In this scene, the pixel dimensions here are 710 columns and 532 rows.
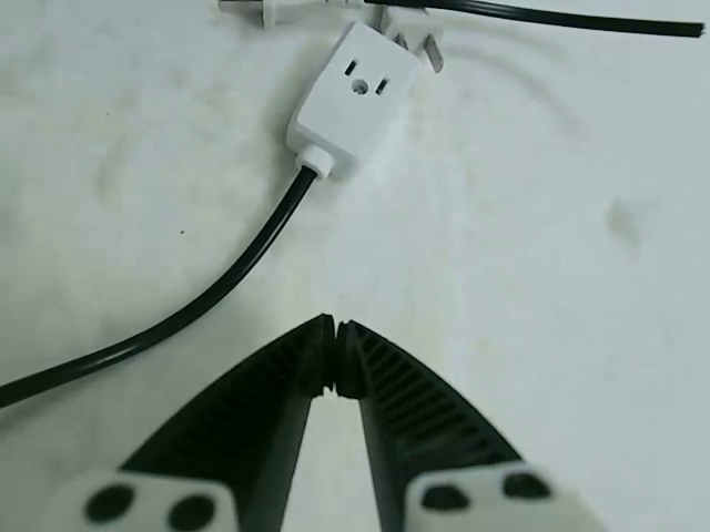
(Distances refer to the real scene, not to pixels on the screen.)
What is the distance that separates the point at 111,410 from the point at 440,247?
0.116 metres

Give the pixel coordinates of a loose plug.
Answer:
(270, 11)

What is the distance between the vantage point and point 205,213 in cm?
16.1

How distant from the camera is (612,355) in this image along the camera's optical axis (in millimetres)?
185

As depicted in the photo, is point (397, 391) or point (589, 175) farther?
point (589, 175)

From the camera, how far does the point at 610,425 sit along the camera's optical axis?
0.177m

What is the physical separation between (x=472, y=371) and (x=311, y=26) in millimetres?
138

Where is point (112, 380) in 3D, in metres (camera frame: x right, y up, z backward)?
(-0.066, -0.033, -0.142)

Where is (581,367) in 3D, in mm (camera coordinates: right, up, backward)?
(83, -38, -181)

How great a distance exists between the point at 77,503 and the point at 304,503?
8.9cm

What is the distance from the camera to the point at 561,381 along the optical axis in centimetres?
17.7

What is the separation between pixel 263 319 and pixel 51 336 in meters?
0.059

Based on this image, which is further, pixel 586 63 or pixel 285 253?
pixel 586 63

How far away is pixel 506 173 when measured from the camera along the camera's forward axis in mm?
194

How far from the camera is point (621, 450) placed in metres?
0.176

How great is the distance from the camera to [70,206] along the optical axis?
5.95 inches

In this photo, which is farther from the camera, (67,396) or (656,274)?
(656,274)

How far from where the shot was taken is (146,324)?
148 millimetres
